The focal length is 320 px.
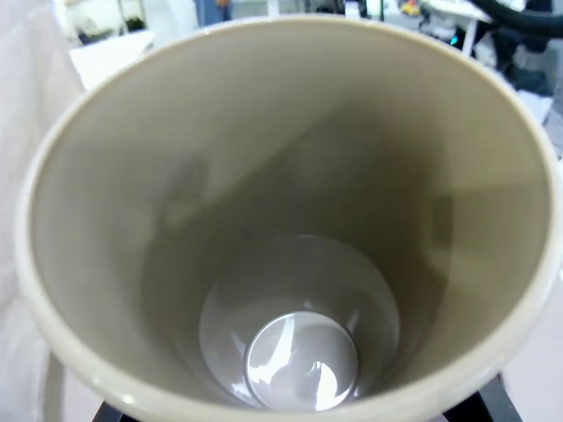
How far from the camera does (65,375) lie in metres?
0.22

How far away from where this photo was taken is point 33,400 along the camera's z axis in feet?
0.65

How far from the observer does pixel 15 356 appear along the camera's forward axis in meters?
0.22

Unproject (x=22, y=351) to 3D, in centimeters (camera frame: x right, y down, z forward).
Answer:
(-25.9, 14.0, 22.8)

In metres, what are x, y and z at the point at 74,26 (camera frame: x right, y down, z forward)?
(-2.378, -2.145, 2.781)

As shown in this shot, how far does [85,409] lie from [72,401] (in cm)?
1.6

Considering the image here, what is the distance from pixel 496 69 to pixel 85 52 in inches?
84.89

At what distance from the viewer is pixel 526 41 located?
60.31 inches

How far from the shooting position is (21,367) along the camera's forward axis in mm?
217

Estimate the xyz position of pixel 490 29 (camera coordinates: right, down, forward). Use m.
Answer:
(1.400, -1.230, 1.622)

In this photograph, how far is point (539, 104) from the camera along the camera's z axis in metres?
1.47

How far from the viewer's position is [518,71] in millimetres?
1429

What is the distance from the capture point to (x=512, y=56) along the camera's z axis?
159.4 cm

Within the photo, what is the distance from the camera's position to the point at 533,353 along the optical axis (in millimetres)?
220
